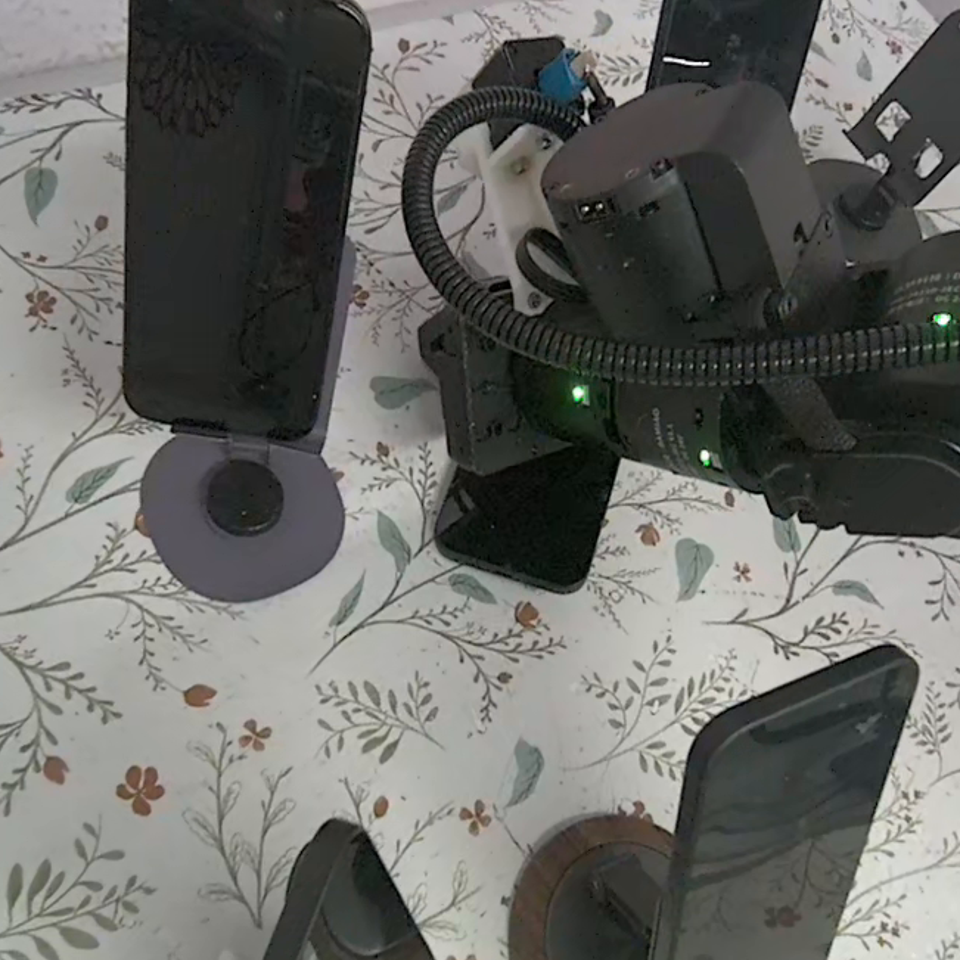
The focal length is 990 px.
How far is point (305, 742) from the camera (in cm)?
39.2
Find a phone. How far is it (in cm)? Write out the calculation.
Location: (248, 53)
Opposite edges: (126, 186), (347, 211)
Apparent size = sqrt((347 - 126)^2 + (211 - 186)^2) = 222 px
Real size ≈ 7.0 cm
Distance from the camera = focal length * real size / apparent size = 990 * 7.0 / 222 = 31.2 cm
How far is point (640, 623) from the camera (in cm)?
45.2
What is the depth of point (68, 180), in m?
0.477
